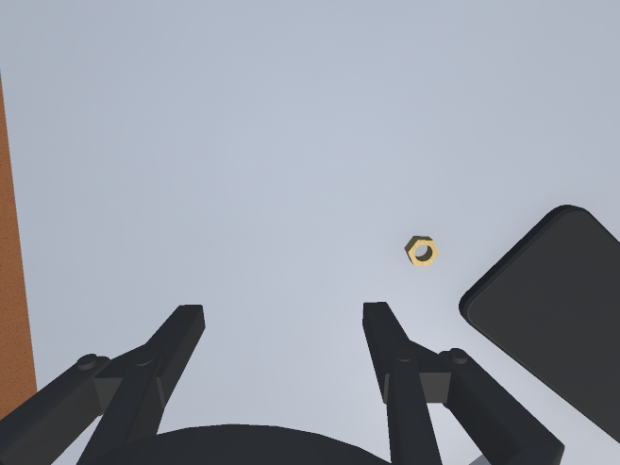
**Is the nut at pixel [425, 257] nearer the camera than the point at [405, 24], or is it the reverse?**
the point at [405, 24]

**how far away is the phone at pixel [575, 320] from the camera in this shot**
16.1 cm

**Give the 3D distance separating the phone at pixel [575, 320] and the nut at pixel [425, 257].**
8.3 cm

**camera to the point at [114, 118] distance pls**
14.1 cm

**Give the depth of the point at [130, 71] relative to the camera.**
13.6 cm

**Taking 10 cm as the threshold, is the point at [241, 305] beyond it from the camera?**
yes

